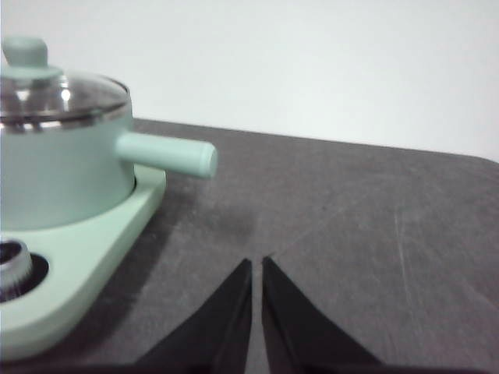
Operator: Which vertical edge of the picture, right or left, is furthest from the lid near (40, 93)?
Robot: right
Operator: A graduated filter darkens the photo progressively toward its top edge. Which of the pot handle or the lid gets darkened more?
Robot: the lid
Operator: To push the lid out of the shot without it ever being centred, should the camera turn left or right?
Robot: right
